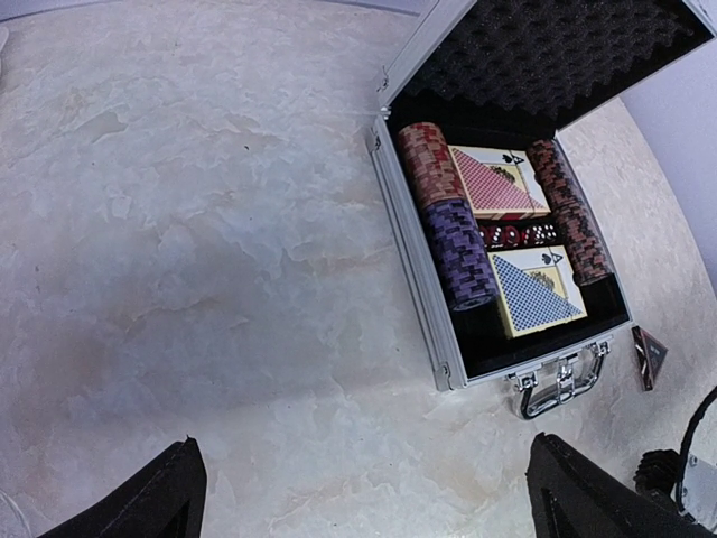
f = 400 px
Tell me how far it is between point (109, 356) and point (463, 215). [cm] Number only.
23.9
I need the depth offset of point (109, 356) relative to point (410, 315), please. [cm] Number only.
-7.3
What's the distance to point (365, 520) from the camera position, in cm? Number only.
20.4
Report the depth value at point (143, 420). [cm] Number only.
18.7
